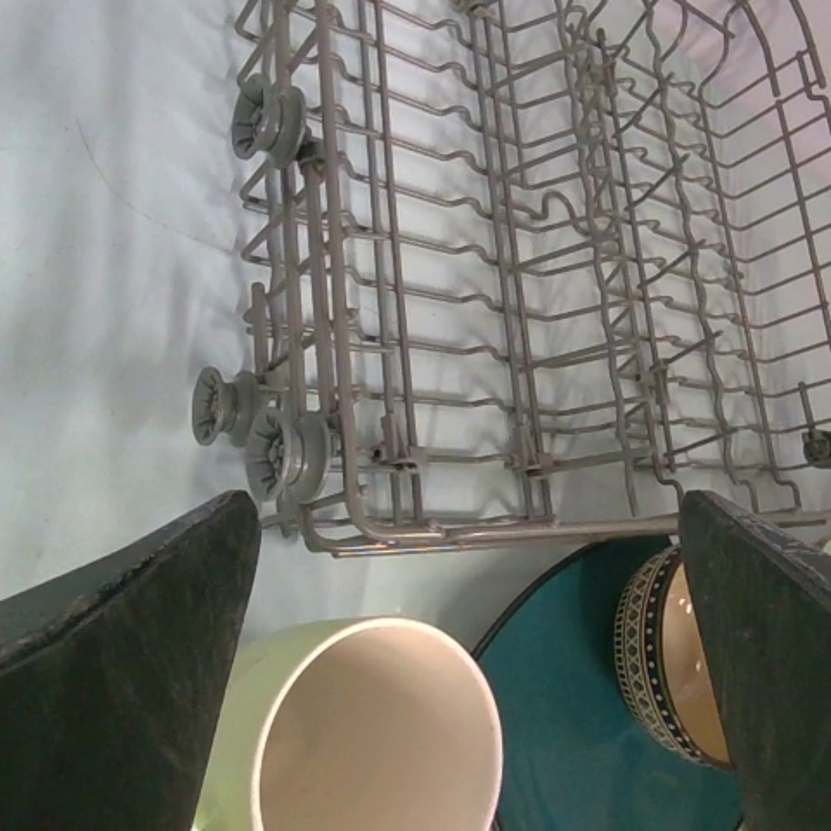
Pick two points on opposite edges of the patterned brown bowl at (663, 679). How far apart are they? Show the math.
Physical span ≈ 8.7 cm
Edges: (638, 572), (684, 757)
Span in pixels = √((684 - 638)² + (757 - 572)²) = 191 px
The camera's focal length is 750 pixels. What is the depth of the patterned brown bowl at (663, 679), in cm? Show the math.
Distance from the camera = focal length · physical span / span in pixels = 750 · 8.7 / 191 = 34.2 cm
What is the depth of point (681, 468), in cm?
49.2
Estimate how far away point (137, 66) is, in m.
0.321
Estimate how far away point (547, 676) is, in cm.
36.1
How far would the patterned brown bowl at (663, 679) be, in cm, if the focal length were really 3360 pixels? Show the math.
Distance from the camera = focal length · physical span / span in pixels = 3360 · 8.7 / 191 = 153.0 cm
